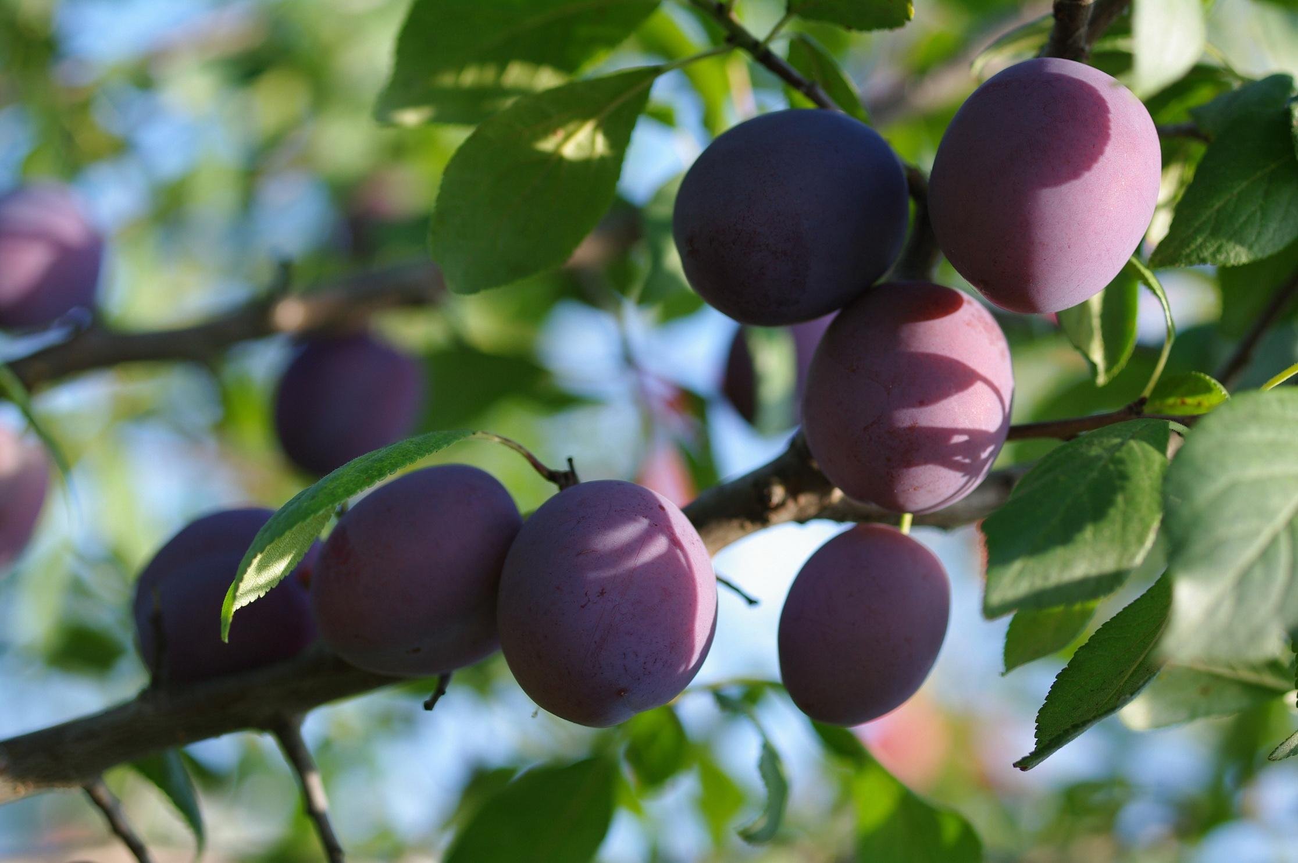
**Question:** What's the length of the vector from the green leaf at <317, 514> to the plum at <1045, 185>?
A: 103 mm B: 146 mm C: 73 mm
**Answer:** B: 146 mm

**Question:** Give your best guess for how wide the plum at <1045, 185> is.
A: 71 mm B: 41 mm
**Answer:** B: 41 mm

